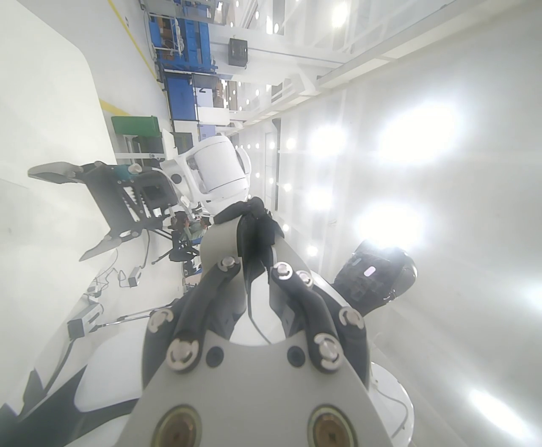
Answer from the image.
Length of the straight line joining the spot at 394,185 and the spot at 357,198?
A) 2.3 feet
B) 4.3 feet
=> A)
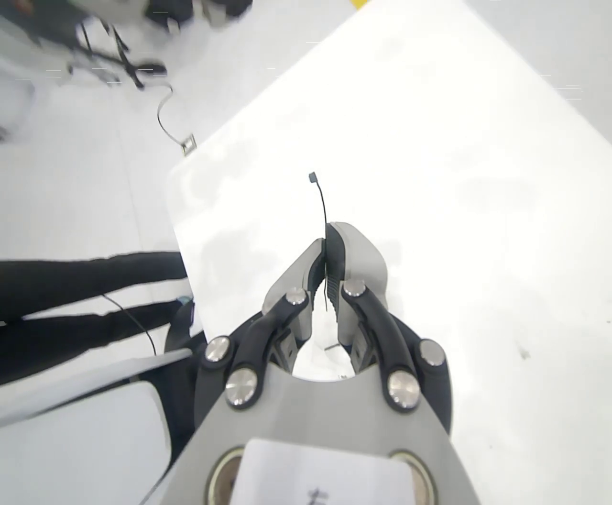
Length of the straight line joining the spot at 507,286 and the spot at 343,367?
A) 0.7 feet
B) 2.8 feet
C) 1.4 feet
D) 0.4 feet
=> A)
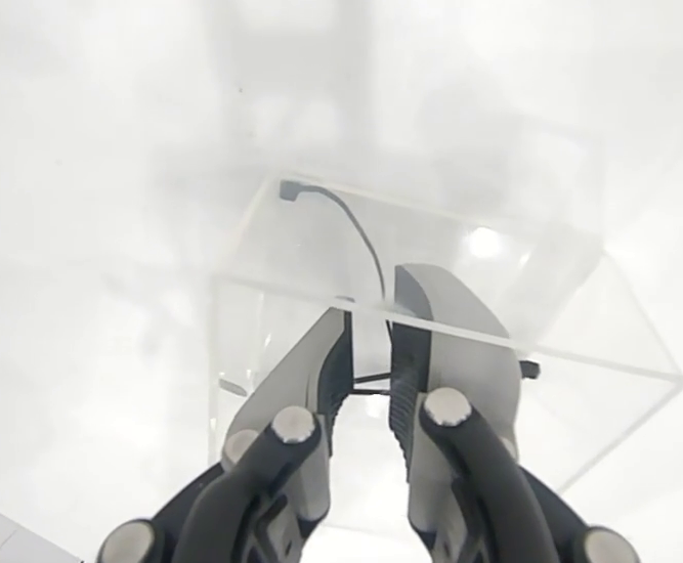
Length of the straight line joining the spot at 265,338 and the spot at 225,154?
A) 0.2 feet
B) 0.4 feet
=> A)
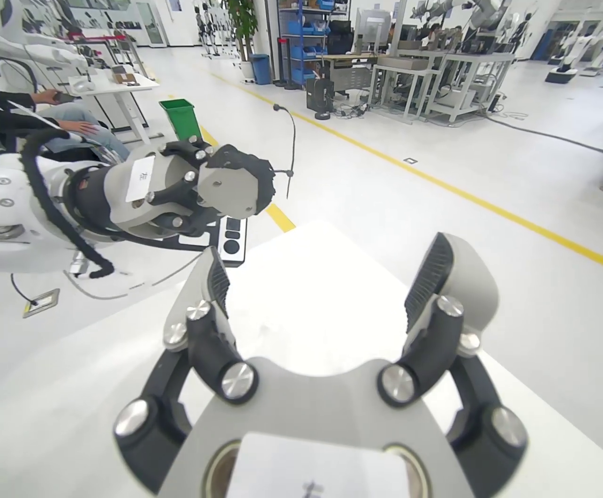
Length of the straight line joining the spot at 277,27 and the spot at 535,223?
A) 26.8 feet
B) 17.4 feet
=> B)
